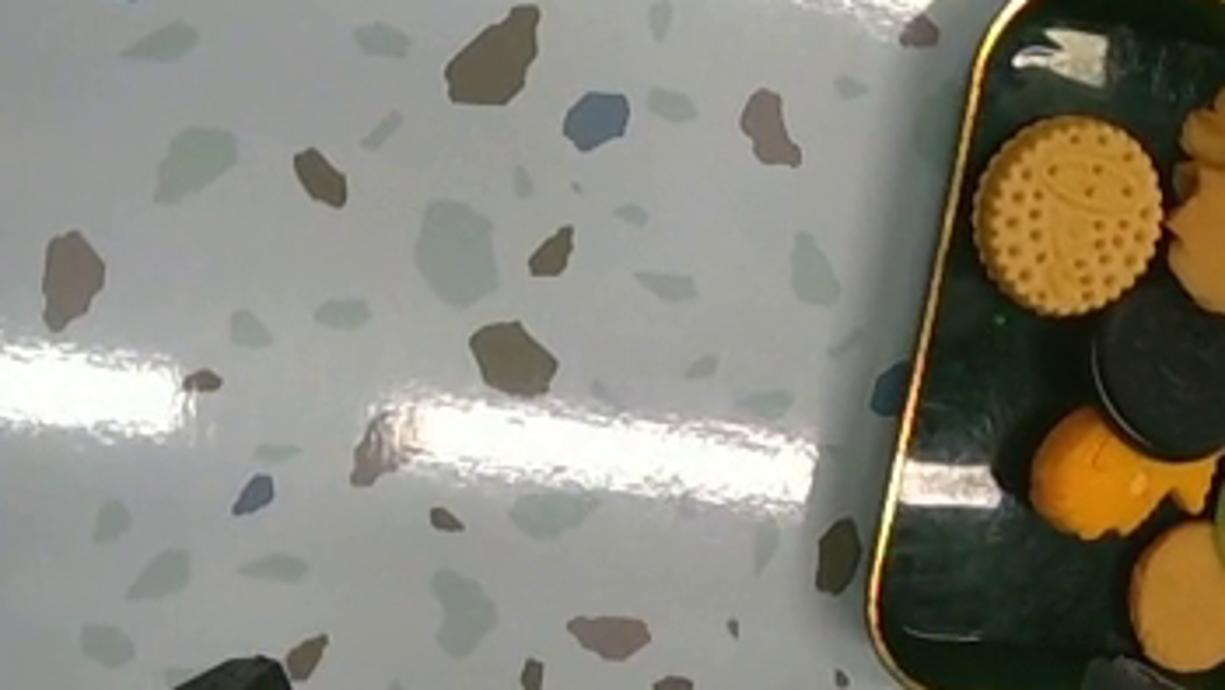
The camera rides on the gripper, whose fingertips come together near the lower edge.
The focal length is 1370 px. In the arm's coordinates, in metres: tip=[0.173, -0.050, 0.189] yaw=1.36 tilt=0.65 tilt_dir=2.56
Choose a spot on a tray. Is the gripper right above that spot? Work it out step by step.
Tray: at (1020, 604)
Spot straight below the gripper: (499, 382)
Error right in the image ≈ 0.137 m
Error up in the image ≈ -0.066 m
Image right, in the arm's axes = (cos(yaw), sin(yaw)) = (cos(1.36), sin(1.36)) = (0.209, 0.978)
Image up, in the arm's axes = (-sin(yaw), cos(yaw)) = (-0.978, 0.209)
Move = error right · image right + error up · image up = 0.137 · (0.209, 0.978) + (-0.066) · (-0.978, 0.209) = (0.093, 0.120) m
Goal = tip + move = (0.173, -0.050) + (0.093, 0.120) = (0.266, 0.070) m
Distance to move = √(0.093² + 0.120²) = 0.152 m
Lined up (within 0.02 m)? 0.152 ≥ 0.02, so no
